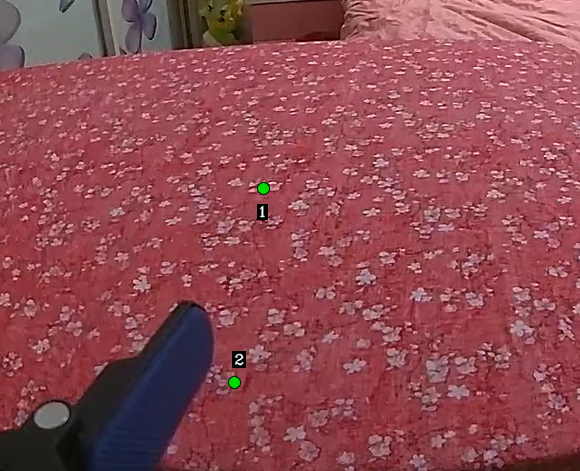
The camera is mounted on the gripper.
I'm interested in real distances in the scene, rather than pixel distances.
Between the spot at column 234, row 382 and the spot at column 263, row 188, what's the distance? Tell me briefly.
17.1 cm or so.

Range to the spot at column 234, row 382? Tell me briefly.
I'd say 25.3 cm.

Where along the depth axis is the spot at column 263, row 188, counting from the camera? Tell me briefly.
It's 38.5 cm away.

